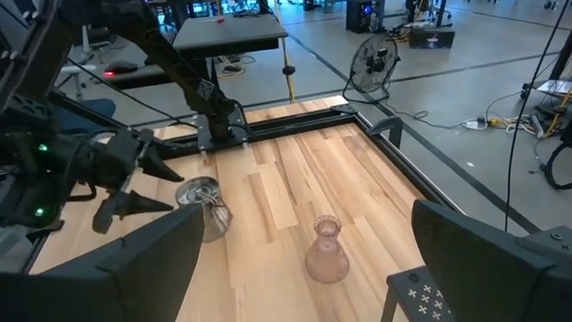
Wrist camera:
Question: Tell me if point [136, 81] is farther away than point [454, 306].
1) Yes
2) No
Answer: 1

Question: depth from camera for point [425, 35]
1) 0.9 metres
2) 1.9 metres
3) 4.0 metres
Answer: 3

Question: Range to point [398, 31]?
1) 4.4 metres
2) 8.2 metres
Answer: 1

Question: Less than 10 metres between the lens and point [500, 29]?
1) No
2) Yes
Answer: 2

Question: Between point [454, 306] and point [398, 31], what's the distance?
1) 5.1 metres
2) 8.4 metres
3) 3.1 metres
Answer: 1

